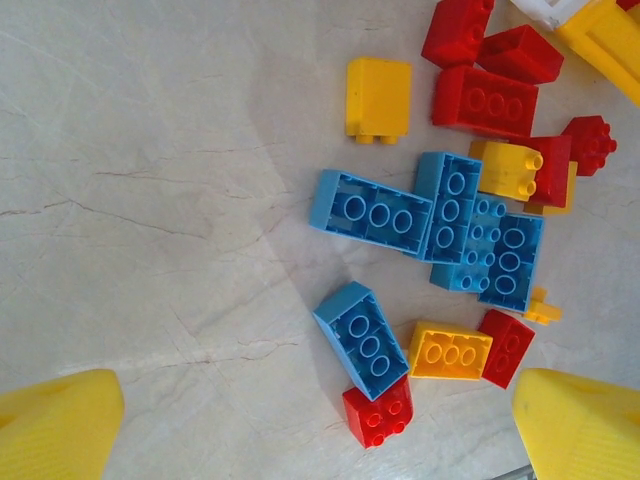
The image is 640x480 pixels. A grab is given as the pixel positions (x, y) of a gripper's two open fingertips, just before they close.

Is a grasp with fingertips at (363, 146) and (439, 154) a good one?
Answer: No

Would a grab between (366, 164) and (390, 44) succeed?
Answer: Yes

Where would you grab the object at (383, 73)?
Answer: [[330, 101], [411, 108]]

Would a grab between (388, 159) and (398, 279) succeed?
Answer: Yes

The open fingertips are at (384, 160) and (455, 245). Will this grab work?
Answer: No

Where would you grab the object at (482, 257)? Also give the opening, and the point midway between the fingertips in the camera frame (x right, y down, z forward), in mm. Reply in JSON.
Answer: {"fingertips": [[402, 266], [454, 145]], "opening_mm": 81, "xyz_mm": [71, -22, 243]}

